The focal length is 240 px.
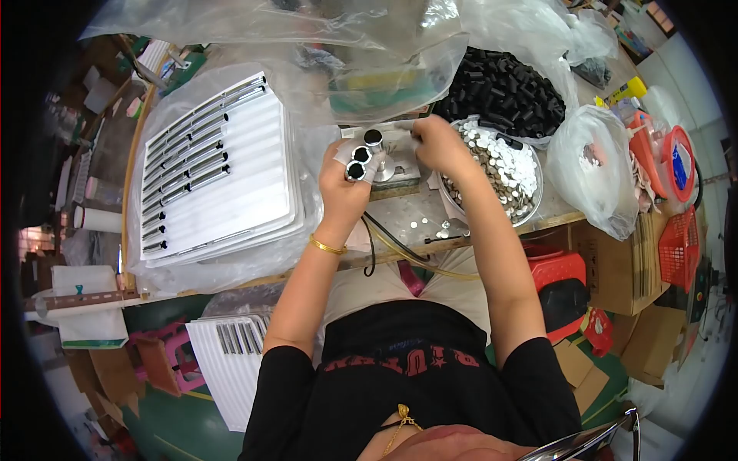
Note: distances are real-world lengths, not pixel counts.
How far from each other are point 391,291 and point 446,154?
328 mm

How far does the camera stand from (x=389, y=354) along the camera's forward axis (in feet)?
1.002

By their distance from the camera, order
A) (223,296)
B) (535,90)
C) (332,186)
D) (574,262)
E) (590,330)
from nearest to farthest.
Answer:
(332,186) < (535,90) < (574,262) < (223,296) < (590,330)

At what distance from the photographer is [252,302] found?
0.647 meters

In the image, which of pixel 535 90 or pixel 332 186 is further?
pixel 535 90

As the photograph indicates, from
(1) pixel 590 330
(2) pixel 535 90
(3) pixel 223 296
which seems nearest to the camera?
(2) pixel 535 90

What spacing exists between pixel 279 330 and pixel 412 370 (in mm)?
194

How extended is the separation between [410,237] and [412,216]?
40mm

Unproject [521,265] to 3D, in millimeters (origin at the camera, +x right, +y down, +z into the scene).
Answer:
(204, 34, 297)

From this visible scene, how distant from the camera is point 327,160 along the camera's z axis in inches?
11.05

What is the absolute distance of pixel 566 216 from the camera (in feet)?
1.293

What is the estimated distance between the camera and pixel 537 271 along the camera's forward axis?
1.906 ft

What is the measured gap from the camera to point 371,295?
50.3 centimetres

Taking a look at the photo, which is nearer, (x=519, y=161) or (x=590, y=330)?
(x=519, y=161)

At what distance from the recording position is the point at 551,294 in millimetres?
534

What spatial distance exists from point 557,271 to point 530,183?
369mm

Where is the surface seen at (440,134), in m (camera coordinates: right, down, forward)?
(0.080, -0.142, 0.285)

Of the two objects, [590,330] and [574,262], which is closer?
[574,262]

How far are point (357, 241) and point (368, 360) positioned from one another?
21.6 cm

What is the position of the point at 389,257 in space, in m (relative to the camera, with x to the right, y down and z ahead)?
(0.016, 0.028, 0.411)

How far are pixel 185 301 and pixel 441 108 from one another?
5.854ft

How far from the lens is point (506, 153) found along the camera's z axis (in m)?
0.385

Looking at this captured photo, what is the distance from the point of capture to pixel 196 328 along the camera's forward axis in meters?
0.550
